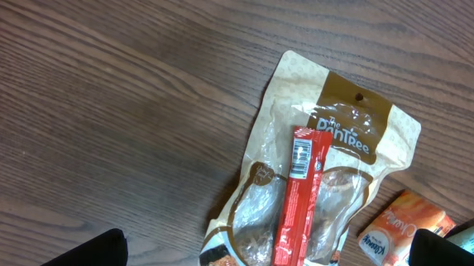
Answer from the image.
the small orange packet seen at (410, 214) offset from the fingertips along pointing direction = 12.8 cm
gripper tip distance to the cream-and-brown snack bag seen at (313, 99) = 16.1 cm
